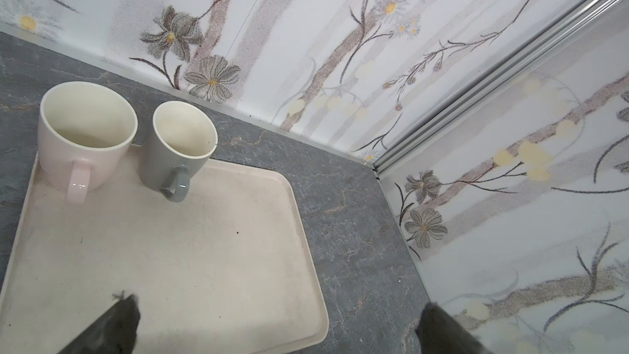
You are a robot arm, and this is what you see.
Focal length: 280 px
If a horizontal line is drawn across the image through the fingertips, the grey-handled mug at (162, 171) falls above it.
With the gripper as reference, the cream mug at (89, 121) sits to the left.
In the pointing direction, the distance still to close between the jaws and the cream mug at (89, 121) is 22.8 cm.
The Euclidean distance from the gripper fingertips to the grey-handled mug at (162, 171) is 27.2 cm.
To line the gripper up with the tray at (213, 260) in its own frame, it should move 8.1 cm to the left and 19.7 cm down.
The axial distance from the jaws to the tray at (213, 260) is 20.9 cm.
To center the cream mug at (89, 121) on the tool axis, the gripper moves 20.3 cm to the left and 2.2 cm down.
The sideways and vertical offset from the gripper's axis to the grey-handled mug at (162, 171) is 13.2 cm to the left and 7.9 cm down.
